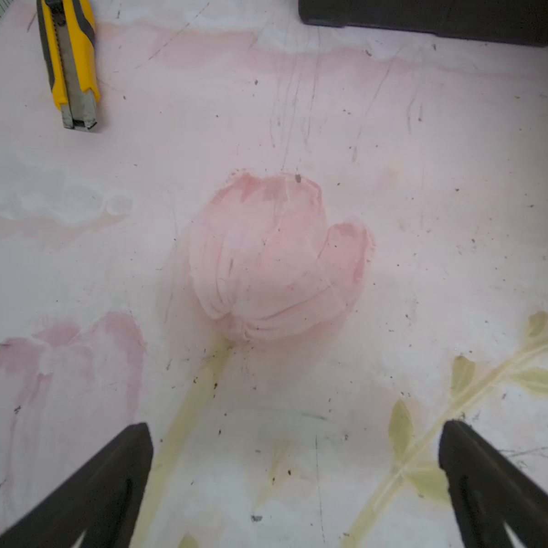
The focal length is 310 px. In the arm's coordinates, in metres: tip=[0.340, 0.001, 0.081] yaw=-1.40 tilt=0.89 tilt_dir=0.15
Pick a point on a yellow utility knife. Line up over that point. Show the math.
Yellow utility knife: pixel (69, 62)
Spot straight below the gripper: (293, 432)
Error right in the picture ≈ -0.163 m
Error up in the picture ≈ 0.224 m
Picture right, in the arm's axes = (cos(yaw), sin(yaw)) = (cos(-1.40), sin(-1.40)) = (0.170, -0.985)
Picture up, in the arm's axes = (-sin(yaw), cos(yaw)) = (0.985, 0.170)
Move = error right * picture right + error up * picture up = -0.163 * (0.170, -0.985) + 0.224 * (0.985, 0.170) = (0.193, 0.199) m
Goal = tip + move = (0.340, 0.001) + (0.193, 0.199) = (0.533, 0.200) m
Length of the move = sqrt(0.193^2 + 0.199^2) = 0.277 m
Lined up already (within 0.02 m)? 0.277 >= 0.02, so no
